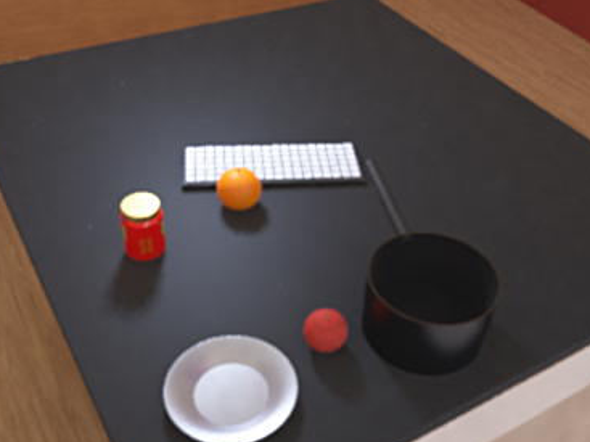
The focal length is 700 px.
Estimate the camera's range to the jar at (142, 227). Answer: The camera is 1154 millimetres from the jar at (142, 227).
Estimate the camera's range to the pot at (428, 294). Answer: The camera is 1165 millimetres from the pot at (428, 294).
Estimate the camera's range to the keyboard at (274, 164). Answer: The camera is 1407 millimetres from the keyboard at (274, 164).
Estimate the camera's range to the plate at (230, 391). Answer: The camera is 1005 millimetres from the plate at (230, 391).
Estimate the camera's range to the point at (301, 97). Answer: The camera is 1645 millimetres from the point at (301, 97).
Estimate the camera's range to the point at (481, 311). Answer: The camera is 1111 millimetres from the point at (481, 311).
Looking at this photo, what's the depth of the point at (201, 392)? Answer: About 1001 millimetres.
